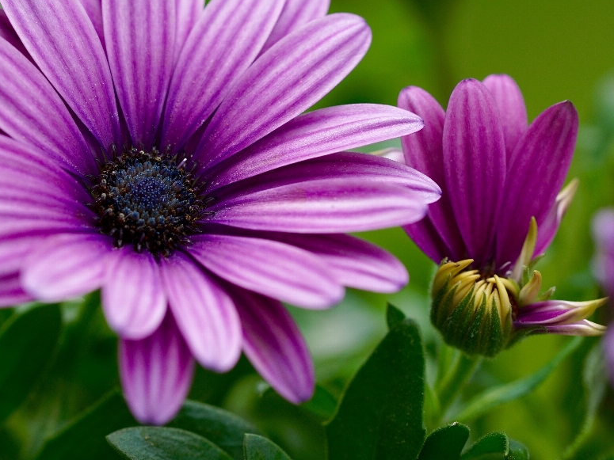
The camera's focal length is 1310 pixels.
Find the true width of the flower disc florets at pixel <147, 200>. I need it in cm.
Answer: 1.3 centimetres
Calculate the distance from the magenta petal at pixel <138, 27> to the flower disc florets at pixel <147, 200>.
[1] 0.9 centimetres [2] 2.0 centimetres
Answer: [2]
